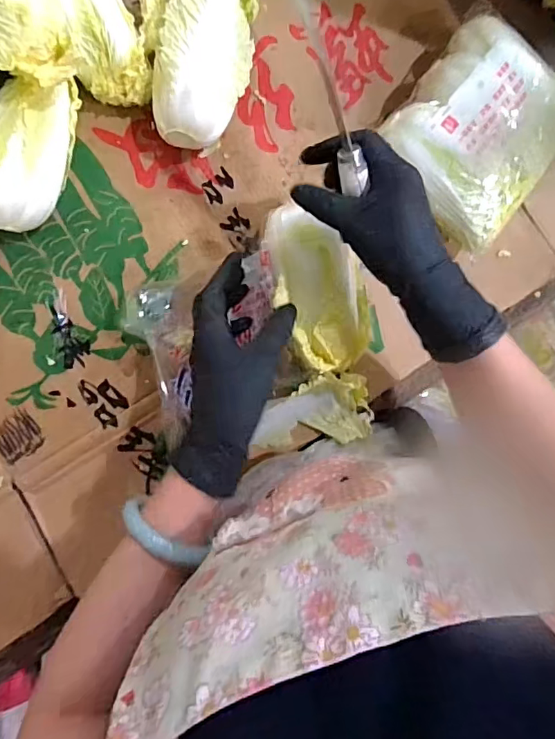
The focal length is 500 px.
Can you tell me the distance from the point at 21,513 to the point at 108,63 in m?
0.393

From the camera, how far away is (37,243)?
0.427 metres

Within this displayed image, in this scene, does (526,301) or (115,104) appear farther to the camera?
(526,301)

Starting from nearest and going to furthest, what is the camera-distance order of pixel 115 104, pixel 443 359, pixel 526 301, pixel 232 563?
1. pixel 232 563
2. pixel 443 359
3. pixel 115 104
4. pixel 526 301

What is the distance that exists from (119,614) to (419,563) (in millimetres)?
206

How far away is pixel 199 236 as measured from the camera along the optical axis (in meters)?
0.447

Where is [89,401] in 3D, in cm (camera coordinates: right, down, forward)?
(-16.8, 2.4, 45.1)

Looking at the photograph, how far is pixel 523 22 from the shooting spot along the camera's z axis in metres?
0.461

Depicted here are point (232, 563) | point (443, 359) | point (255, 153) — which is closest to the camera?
point (232, 563)

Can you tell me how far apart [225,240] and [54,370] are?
19.2cm

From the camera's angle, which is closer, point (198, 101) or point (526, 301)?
point (198, 101)

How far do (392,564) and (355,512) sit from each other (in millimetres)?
41

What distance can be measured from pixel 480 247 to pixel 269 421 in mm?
249

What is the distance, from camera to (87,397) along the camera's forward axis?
0.449 m

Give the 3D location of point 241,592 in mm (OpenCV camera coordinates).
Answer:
(-17, 101, 255)

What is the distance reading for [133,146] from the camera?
0.429 metres

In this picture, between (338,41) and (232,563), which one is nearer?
(232,563)

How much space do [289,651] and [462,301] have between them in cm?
22.1

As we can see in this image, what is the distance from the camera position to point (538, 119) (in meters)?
0.419

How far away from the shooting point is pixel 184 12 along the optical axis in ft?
1.160

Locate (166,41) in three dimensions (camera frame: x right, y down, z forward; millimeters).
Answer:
(-91, -268, 363)

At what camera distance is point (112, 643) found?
33.6 cm

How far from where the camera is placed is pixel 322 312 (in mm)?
408
